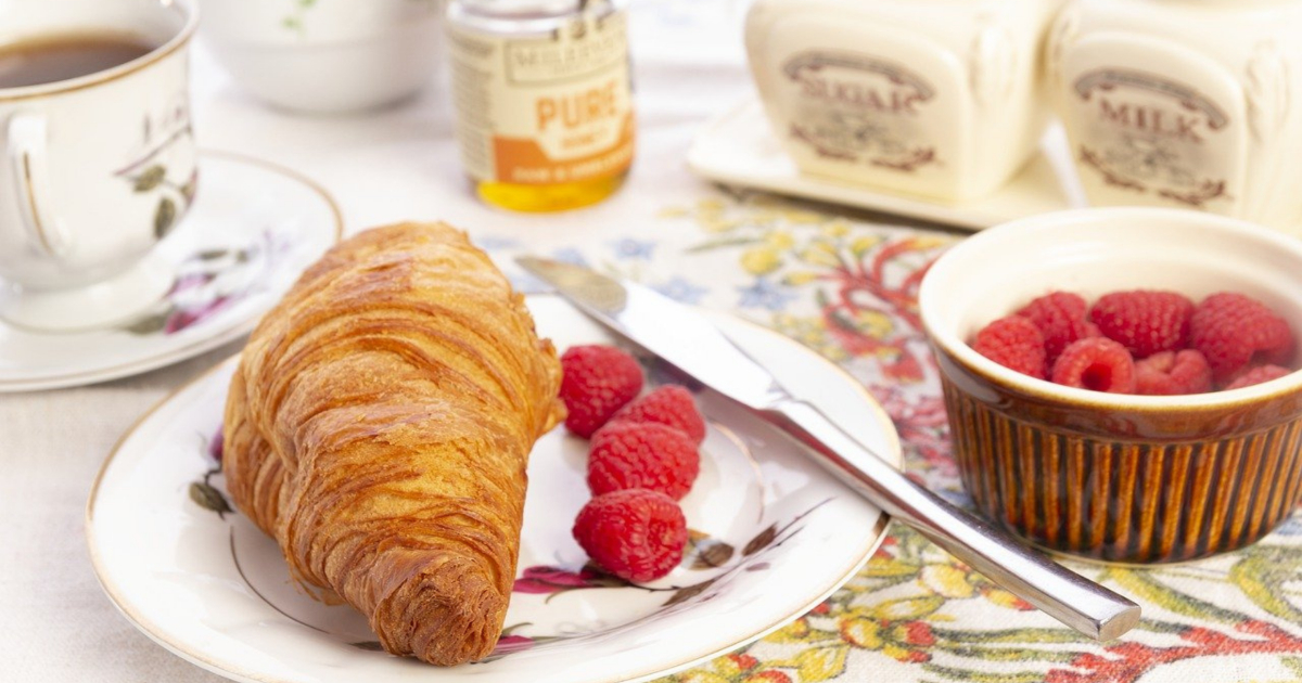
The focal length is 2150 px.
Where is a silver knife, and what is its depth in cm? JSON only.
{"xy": [833, 443], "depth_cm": 52.8}
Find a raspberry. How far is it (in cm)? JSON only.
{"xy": [633, 533], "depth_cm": 51.0}
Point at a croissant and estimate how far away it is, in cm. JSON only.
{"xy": [396, 435], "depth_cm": 47.9}
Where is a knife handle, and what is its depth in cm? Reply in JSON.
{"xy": [958, 528], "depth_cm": 50.0}
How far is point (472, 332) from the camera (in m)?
0.513
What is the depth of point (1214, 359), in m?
0.526
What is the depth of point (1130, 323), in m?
0.539
